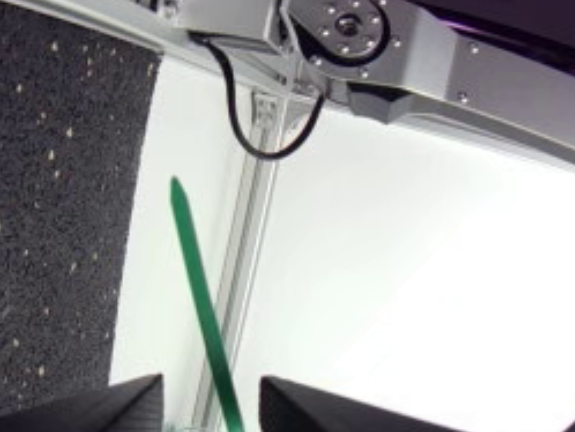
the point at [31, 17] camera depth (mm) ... 196
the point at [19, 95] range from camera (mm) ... 204
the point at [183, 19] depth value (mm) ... 279
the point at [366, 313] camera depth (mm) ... 741
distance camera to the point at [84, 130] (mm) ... 265
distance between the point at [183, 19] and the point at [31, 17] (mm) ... 100
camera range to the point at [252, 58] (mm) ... 471
